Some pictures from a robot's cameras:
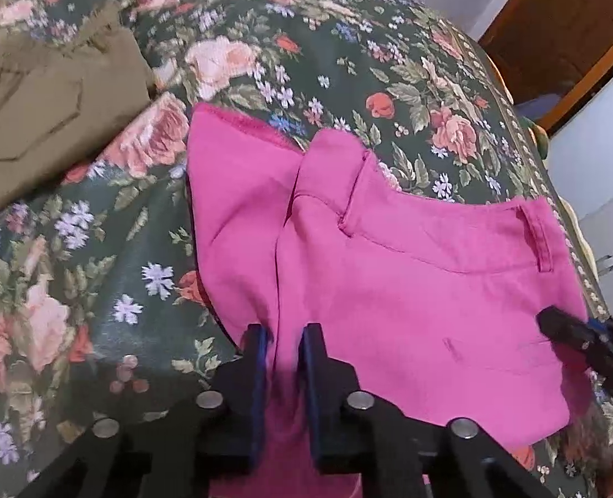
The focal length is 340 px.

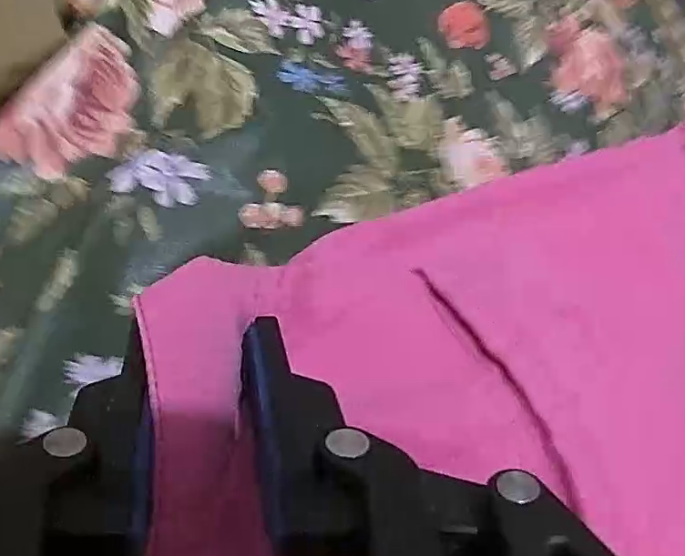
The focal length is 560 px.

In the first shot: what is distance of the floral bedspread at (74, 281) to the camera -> About 134 millimeters
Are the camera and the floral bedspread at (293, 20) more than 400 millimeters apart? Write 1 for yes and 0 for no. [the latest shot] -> 0
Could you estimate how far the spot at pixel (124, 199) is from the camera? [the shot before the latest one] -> About 162 millimeters
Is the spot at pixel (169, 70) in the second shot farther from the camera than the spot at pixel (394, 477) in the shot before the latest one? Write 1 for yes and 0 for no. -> 1
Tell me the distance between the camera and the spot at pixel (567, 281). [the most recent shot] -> About 189 millimeters
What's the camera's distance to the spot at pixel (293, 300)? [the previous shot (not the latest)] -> About 127 millimeters
